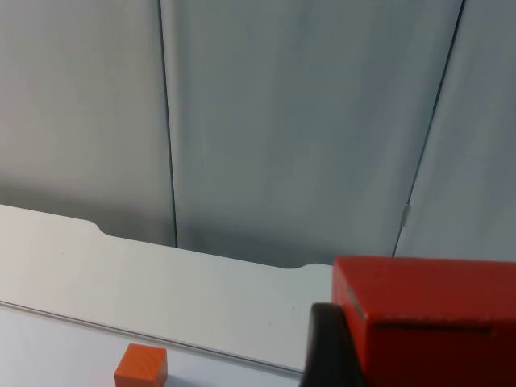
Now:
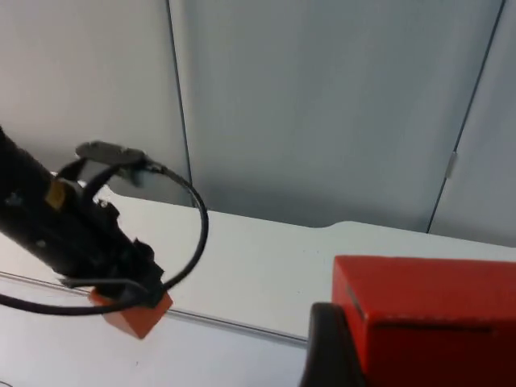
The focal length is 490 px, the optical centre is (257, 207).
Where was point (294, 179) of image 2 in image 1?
[269, 224]
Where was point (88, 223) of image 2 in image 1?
moved
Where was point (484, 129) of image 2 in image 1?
[432, 184]
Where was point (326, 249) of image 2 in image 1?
[296, 288]
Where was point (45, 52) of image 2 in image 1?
[50, 105]
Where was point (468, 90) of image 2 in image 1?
[416, 151]
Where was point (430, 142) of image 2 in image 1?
[386, 194]
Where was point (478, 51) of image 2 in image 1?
[423, 119]
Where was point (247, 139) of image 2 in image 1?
[228, 187]
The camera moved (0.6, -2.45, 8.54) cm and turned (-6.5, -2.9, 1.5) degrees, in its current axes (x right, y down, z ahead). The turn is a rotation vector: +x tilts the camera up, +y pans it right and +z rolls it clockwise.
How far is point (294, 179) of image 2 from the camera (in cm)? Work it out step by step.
Match in image 1: (269, 224)
Lens distortion: small
With the camera's turn undone = (269, 224) rotated by (6.5, 2.9, -1.5) degrees = (294, 168)
Parallax in y = 168 - 179 = -11 px
Pixels from centre = 168 - 207 = -39 px
Depth = (focal length · move down - pixels from centre · move ahead) / parallax = (490 · (-2.45) - (-39) · 8.54) / (-11) = (-1200.5 - (-333.06)) / (-11) = -867.44 / (-11) = 78.9 cm
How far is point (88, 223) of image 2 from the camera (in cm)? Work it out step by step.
Match in image 1: it moved, so can't triangulate
Depth ≈ 37.7 cm
